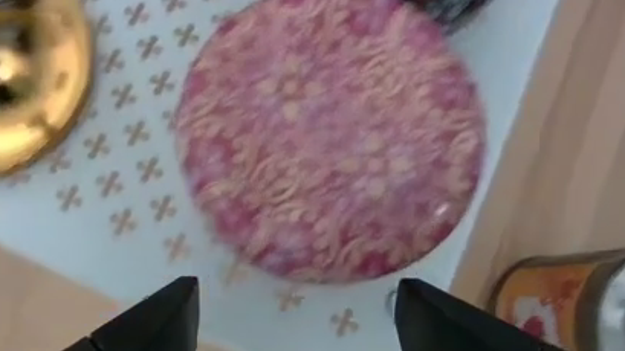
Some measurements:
[request] Camera-wise, the pink disc located at (x=330, y=132) or point (x=6, y=295), which is closer?
[reply] the pink disc located at (x=330, y=132)
[request] Is point (x=16, y=145) less than 20cm away from where the picture was taken?
[reply] yep
[request] Straight-line distance, the pink disc located at (x=330, y=132) to point (x=90, y=237)?
[reply] 7.4cm
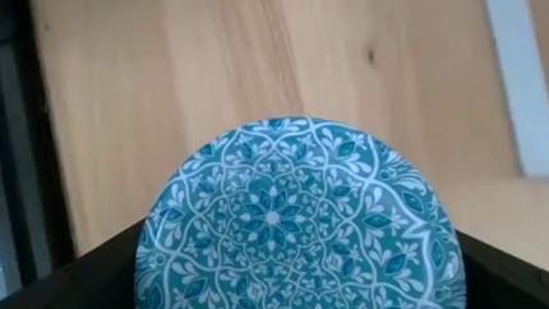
[request] Camera-wise, point (x=286, y=84) or the blue patterned round disc located at (x=300, y=257), which is closer?
[reply] the blue patterned round disc located at (x=300, y=257)
[request] Is point (x=73, y=128) less than 30cm away from where the picture was taken?
[reply] yep
[request] Straight-line distance, the blue patterned round disc located at (x=300, y=257) to point (x=236, y=271)?
[reply] 1.2cm
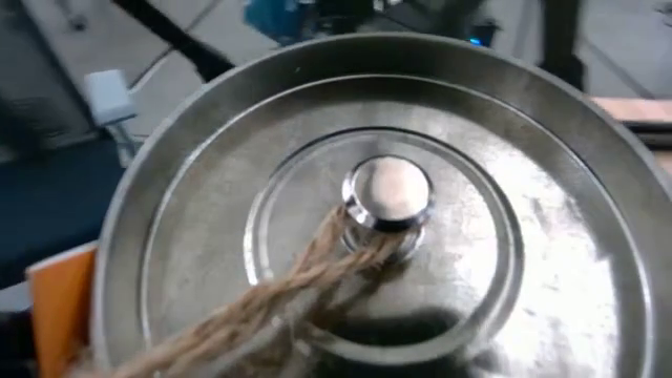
[request] Camera-wise, point (x=137, y=60) or point (x=169, y=103), which is closer?
[reply] point (x=169, y=103)
[request] Is point (x=608, y=41) less than 240cm away from where the picture was taken?
[reply] nope
[request] Straight-line distance, point (x=247, y=50) to point (x=608, y=41)?
[reply] 320.9cm
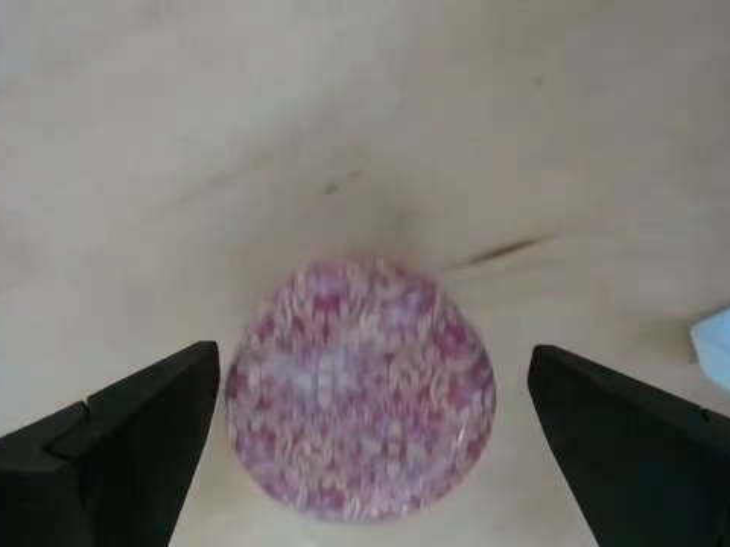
[request] Is point (x=724, y=61) less than 20cm away from where the picture was taken?
[reply] yep
[request] Straight-line distance, point (x=148, y=239) to point (x=207, y=67)?
[reply] 4.9cm
